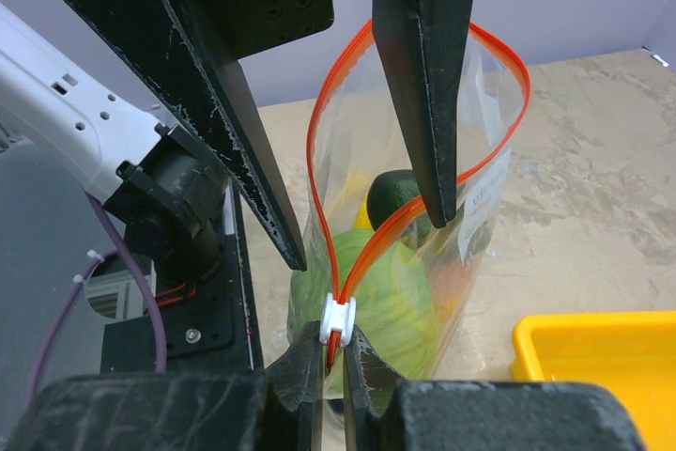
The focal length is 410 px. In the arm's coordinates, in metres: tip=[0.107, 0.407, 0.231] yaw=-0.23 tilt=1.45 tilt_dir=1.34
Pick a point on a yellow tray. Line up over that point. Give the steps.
Yellow tray: pixel (652, 354)
Going straight down, the gripper lands at: (334, 331)
Offset right in the picture ≈ 0.273 m
Offset up in the picture ≈ 0.075 m (measured in the arm's xy plane; from this camera angle, the point appears below the landing spot)
Picture right, in the arm's axes = (cos(yaw), sin(yaw)) = (cos(-0.23), sin(-0.23)) = (0.974, -0.228)
Picture up, in the arm's axes = (-sin(yaw), cos(yaw)) = (0.228, 0.974)
Move = offset right * picture right + offset up * picture up = 0.273 * (0.974, -0.228) + 0.075 * (0.228, 0.974) = (0.283, 0.011) m
Target = tip + move = (0.107, 0.407) + (0.283, 0.011) = (0.390, 0.418) m
Length of the move = sqrt(0.283^2 + 0.011^2) = 0.283 m
Already lined up (within 0.02 m)? 0.283 >= 0.02, so no
